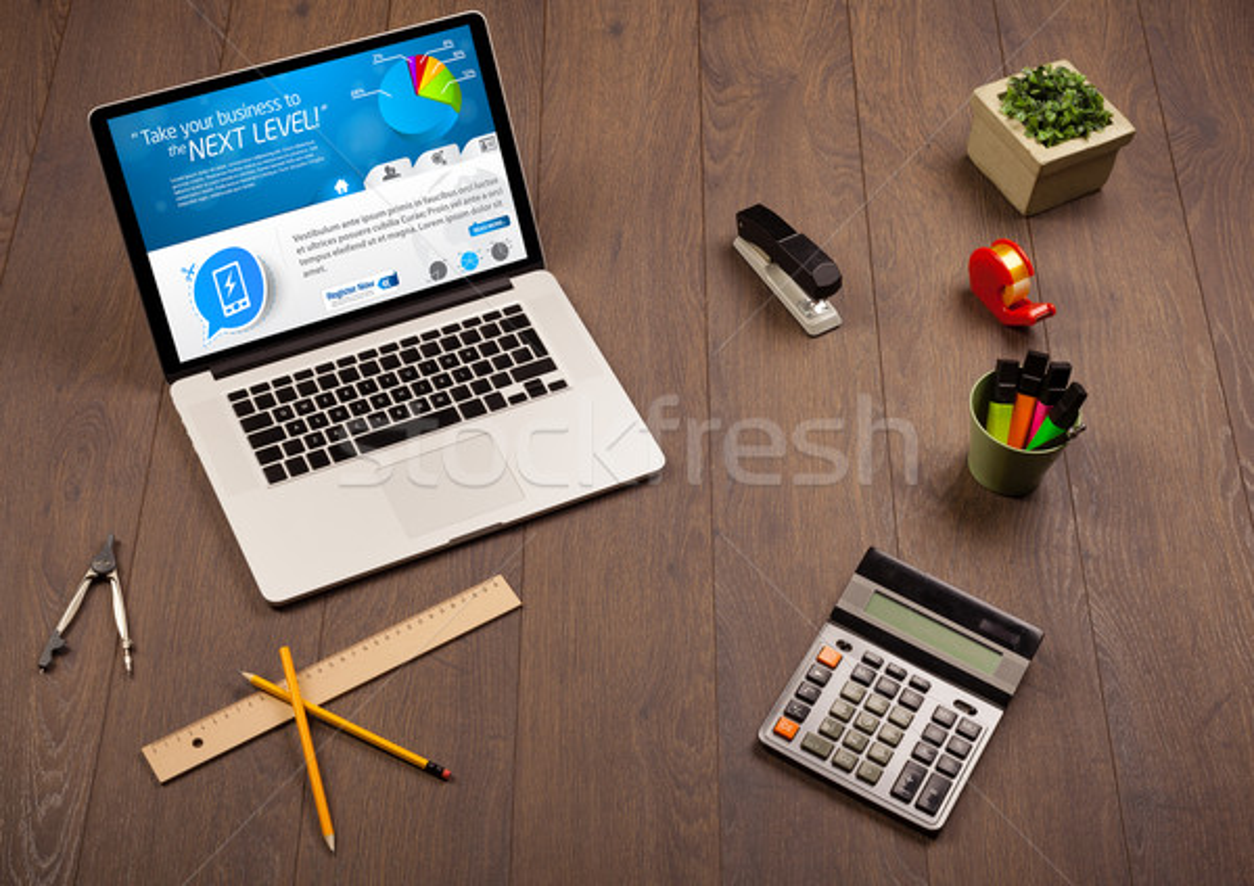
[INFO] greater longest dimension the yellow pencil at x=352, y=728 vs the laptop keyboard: The laptop keyboard.
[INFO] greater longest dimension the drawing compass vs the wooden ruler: The wooden ruler.
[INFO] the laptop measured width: 0.35 m.
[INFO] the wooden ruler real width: 0.03 m.
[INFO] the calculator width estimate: 0.16 m.
